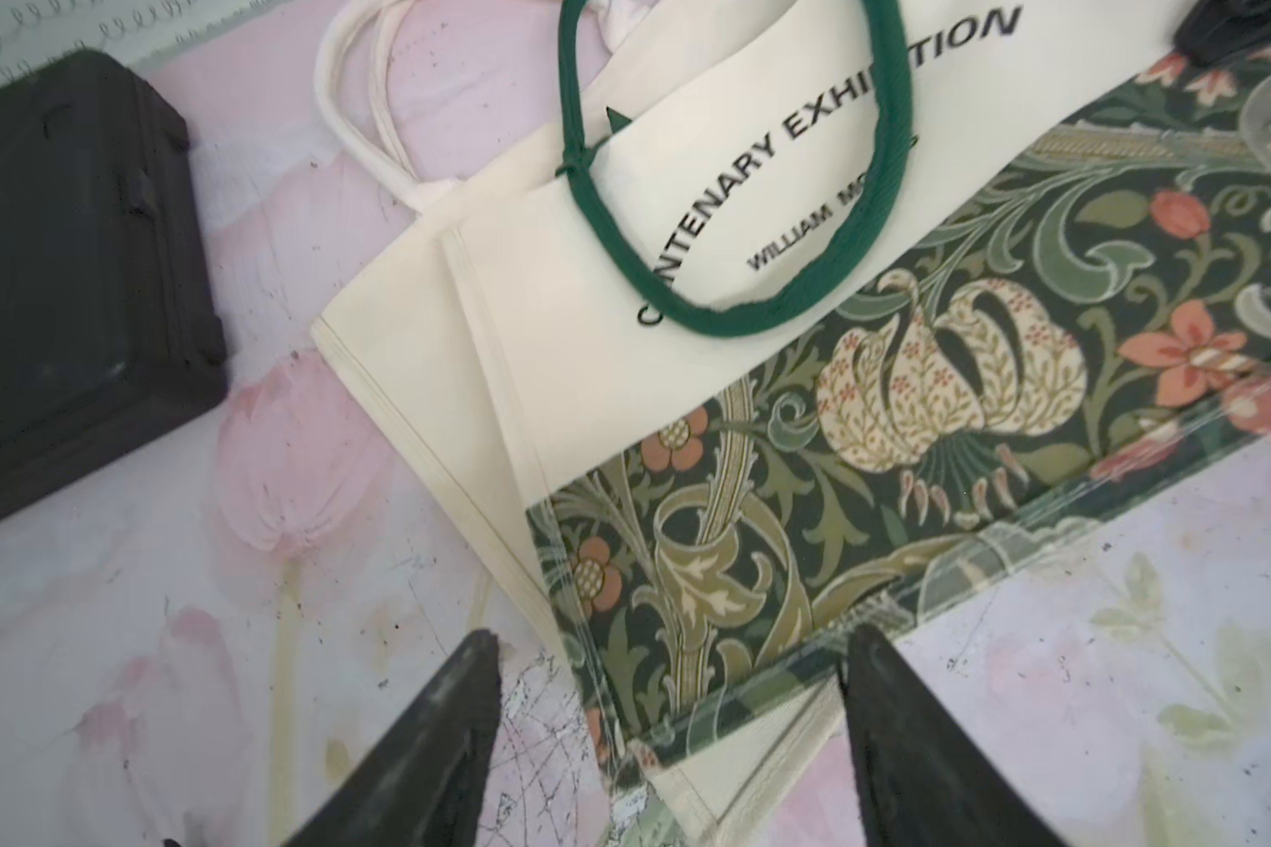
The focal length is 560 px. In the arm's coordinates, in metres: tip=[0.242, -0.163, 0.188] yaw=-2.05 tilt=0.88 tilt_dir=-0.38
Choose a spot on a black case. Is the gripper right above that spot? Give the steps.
Black case: at (31, 291)
Spot straight below the gripper: (713, 626)
Gap right in the picture ≈ -0.338 m
Gap up in the picture ≈ 0.143 m
Picture right, in the arm's axes = (cos(yaw), sin(yaw)) = (cos(-2.05), sin(-2.05)) = (-0.461, -0.887)
Picture up, in the arm's axes = (-sin(yaw), cos(yaw)) = (0.887, -0.461)
Move = gap right × picture right + gap up × picture up = -0.338 × (-0.461, -0.887) + 0.143 × (0.887, -0.461) = (0.283, 0.234) m
Goal = tip + move = (0.242, -0.163) + (0.283, 0.234) = (0.525, 0.071) m
Length of the move = √(0.283² + 0.234²) = 0.367 m
Lined up (within 0.02 m)? 0.367 ≥ 0.02, so no
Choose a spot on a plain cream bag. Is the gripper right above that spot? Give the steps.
Plain cream bag: at (402, 341)
Spot straight below the gripper: (713, 626)
Gap right in the picture ≈ -0.177 m
Gap up in the picture ≈ 0.137 m
Picture right, in the arm's axes = (cos(yaw), sin(yaw)) = (cos(-2.05), sin(-2.05)) = (-0.461, -0.887)
Picture up, in the arm's axes = (-sin(yaw), cos(yaw)) = (0.887, -0.461)
Move = gap right × picture right + gap up × picture up = -0.177 × (-0.461, -0.887) + 0.137 × (0.887, -0.461) = (0.203, 0.094) m
Goal = tip + move = (0.242, -0.163) + (0.203, 0.094) = (0.445, -0.069) m
Length of the move = √(0.203² + 0.094²) = 0.224 m
Lined up (within 0.02 m)? 0.224 ≥ 0.02, so no
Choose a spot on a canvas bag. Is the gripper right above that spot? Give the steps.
Canvas bag: at (948, 366)
Spot straight below the gripper: (713, 626)
Gap right in the picture ≈ 0.088 m
Gap up in the picture ≈ 0.078 m
Picture right, in the arm's axes = (cos(yaw), sin(yaw)) = (cos(-2.05), sin(-2.05)) = (-0.461, -0.887)
Picture up, in the arm's axes = (-sin(yaw), cos(yaw)) = (0.887, -0.461)
Move = gap right × picture right + gap up × picture up = 0.088 × (-0.461, -0.887) + 0.078 × (0.887, -0.461) = (0.029, -0.114) m
Goal = tip + move = (0.242, -0.163) + (0.029, -0.114) = (0.271, -0.277) m
Length of the move = √(0.029² + (-0.114)²) = 0.118 m
Lined up (within 0.02 m)? 0.118 ≥ 0.02, so no
